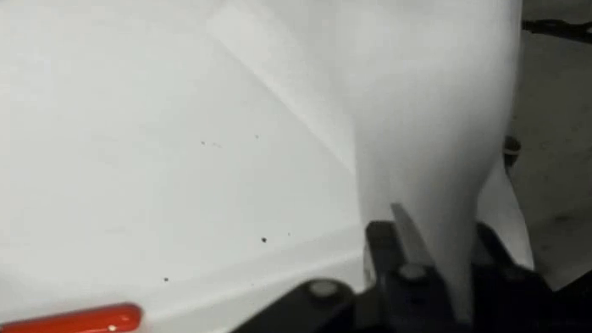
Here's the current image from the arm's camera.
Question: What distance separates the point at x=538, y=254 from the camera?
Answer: 1.359 metres.

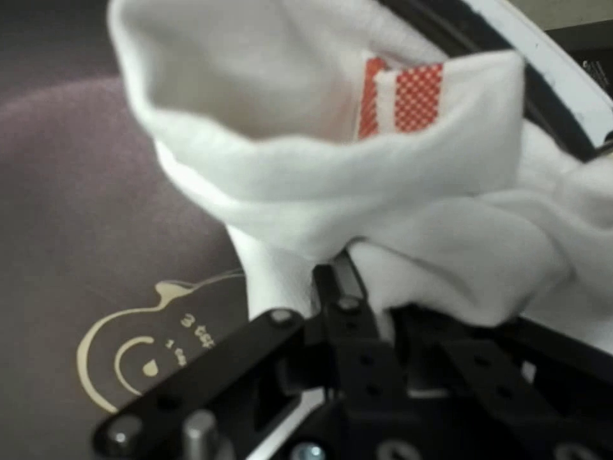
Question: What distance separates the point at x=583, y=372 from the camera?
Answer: 0.108 metres.

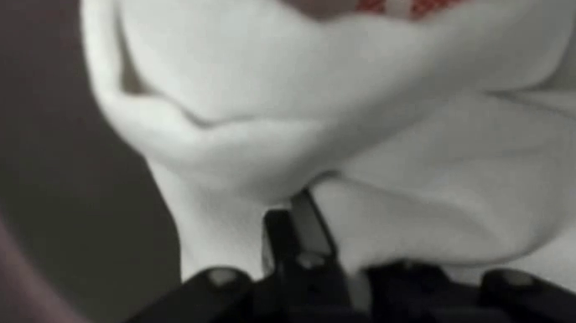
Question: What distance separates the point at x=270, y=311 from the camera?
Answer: 0.122 metres.

